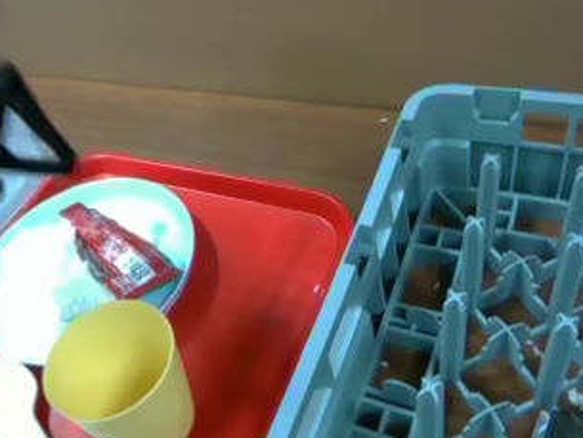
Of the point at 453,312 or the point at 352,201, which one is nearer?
the point at 453,312

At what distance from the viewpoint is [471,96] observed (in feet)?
1.379

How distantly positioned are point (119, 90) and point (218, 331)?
1.146ft

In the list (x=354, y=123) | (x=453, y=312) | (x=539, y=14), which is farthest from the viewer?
(x=354, y=123)

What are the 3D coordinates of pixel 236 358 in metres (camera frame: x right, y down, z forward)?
(-0.038, 0.095, 0.421)

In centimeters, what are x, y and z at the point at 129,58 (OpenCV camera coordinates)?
(-17.5, -17.3, 65.3)

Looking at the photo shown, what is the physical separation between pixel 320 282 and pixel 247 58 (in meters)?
0.257

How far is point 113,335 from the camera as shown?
36.2cm

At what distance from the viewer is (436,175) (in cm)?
46.6

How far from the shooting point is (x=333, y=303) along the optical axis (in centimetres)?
32.4

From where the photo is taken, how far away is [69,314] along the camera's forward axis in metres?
0.464

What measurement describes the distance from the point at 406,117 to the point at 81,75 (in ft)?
1.445

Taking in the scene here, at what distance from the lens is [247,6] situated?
555 millimetres

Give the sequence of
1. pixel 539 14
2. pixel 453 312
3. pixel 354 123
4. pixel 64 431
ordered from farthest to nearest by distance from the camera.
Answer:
pixel 354 123, pixel 539 14, pixel 64 431, pixel 453 312

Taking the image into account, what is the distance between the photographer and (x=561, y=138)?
433 millimetres

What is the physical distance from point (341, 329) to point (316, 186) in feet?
0.662

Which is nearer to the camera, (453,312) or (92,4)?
(453,312)

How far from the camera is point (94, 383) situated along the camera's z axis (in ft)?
1.179

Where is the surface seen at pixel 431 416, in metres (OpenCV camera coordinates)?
(0.067, 0.096, 0.308)

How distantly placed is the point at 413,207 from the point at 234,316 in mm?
150

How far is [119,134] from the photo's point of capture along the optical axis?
618 millimetres

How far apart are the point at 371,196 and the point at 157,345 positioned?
153 millimetres

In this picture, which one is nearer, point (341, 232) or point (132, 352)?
point (132, 352)
